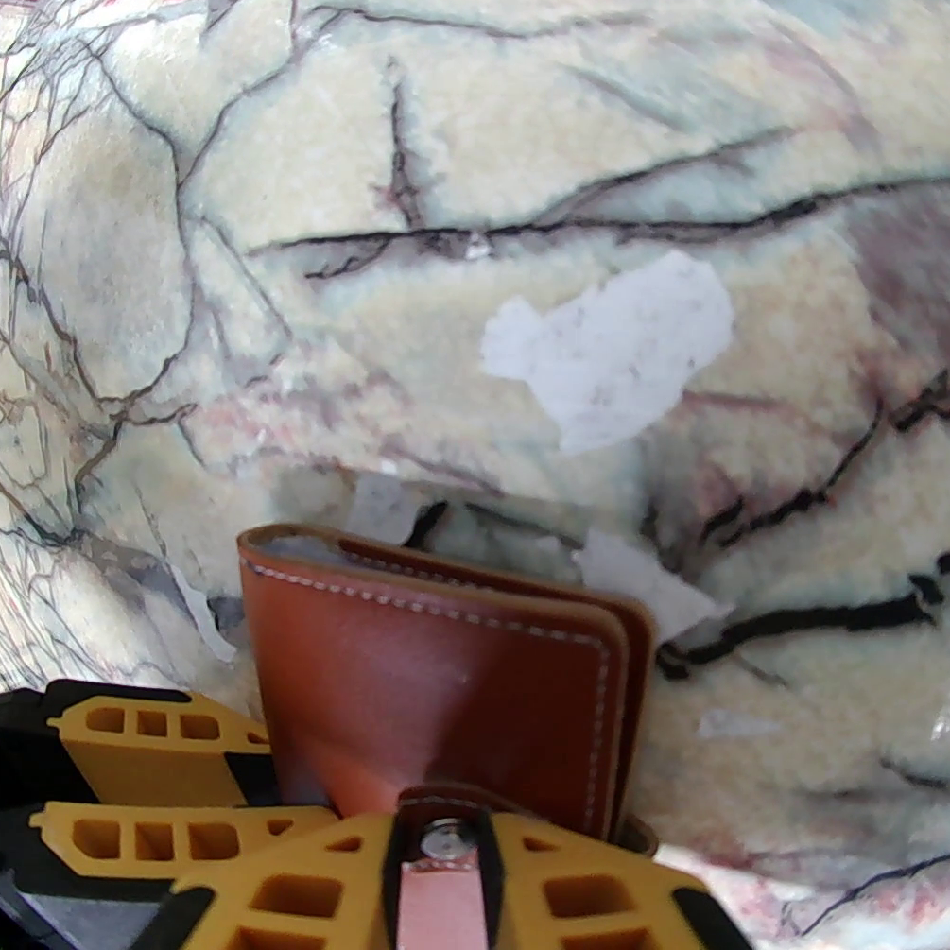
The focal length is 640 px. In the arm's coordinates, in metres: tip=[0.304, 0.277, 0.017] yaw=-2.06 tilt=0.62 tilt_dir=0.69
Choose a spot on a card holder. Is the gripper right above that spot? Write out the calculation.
Card holder: at (413, 676)
Where the gripper would land: (464, 784)
Error right in the picture ≈ -0.009 m
Error up in the picture ≈ 0.018 m
Picture right, in the arm's axes = (cos(yaw), sin(yaw)) = (cos(-2.06), sin(-2.06)) = (-0.470, -0.883)
Picture up, in the arm's axes = (-sin(yaw), cos(yaw)) = (0.883, -0.470)
Move = error right × picture right + error up × picture up = -0.009 × (-0.470, -0.883) + 0.018 × (0.883, -0.470) = (0.020, -0.001) m
Target = tip + move = (0.304, 0.277) + (0.020, -0.001) = (0.324, 0.276) m
Distance to move = √(0.020² + (-0.001)²) = 0.02002 m
Lined up (within 0.02 m)? 0.02002 ≥ 0.02, so no
